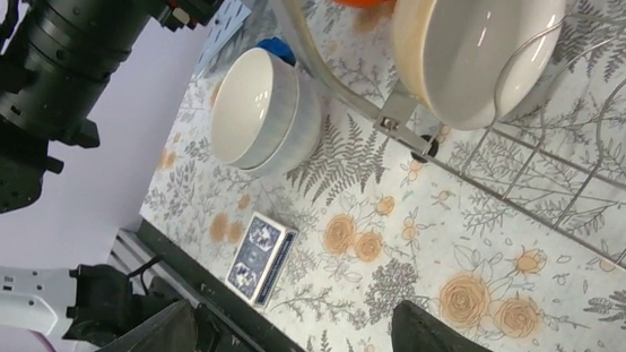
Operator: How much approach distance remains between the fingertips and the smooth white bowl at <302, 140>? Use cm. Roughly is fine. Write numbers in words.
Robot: thirty centimetres
